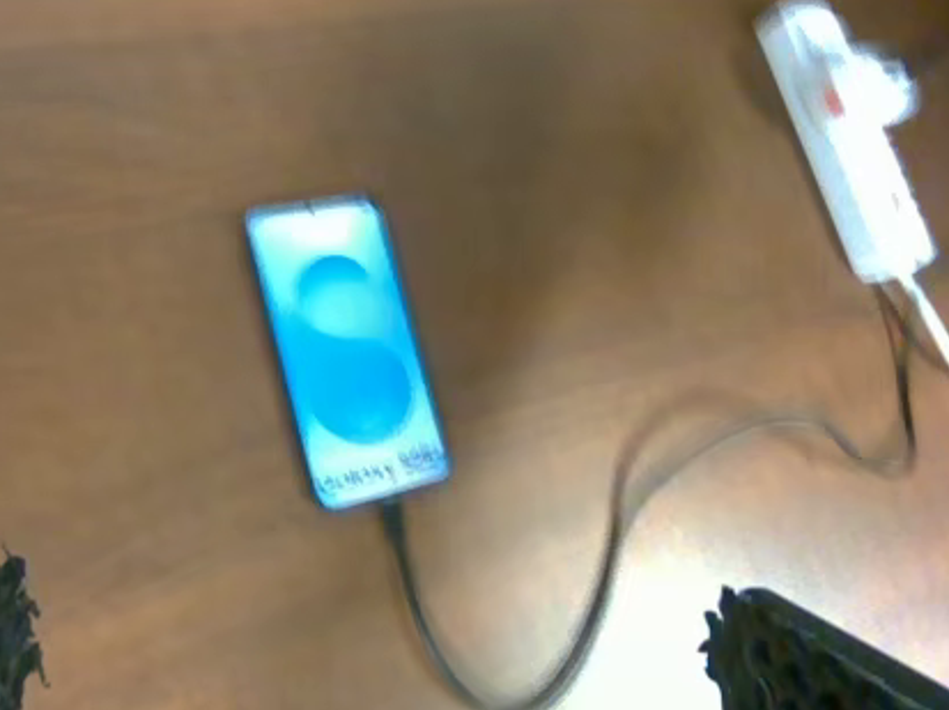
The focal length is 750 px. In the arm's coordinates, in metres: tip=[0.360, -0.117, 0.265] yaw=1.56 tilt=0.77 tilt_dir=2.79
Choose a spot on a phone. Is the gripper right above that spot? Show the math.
Phone: at (366, 417)
Spot straight below the gripper: (197, 575)
Gap right in the picture ≈ 0.080 m
Gap up in the picture ≈ 0.080 m
Picture right, in the arm's axes = (cos(yaw), sin(yaw)) = (cos(1.56), sin(1.56)) = (0.011, 1.000)
Picture up, in the arm's axes = (-sin(yaw), cos(yaw)) = (-1.000, 0.011)
Move = gap right × picture right + gap up × picture up = 0.080 × (0.011, 1.000) + 0.080 × (-1.000, 0.011) = (-0.079, 0.081) m
Goal = tip + move = (0.360, -0.117) + (-0.079, 0.081) = (0.281, -0.036) m
Length of the move = √((-0.079)² + 0.081²) = 0.113 m
Lined up (within 0.02 m)? 0.113 ≥ 0.02, so no
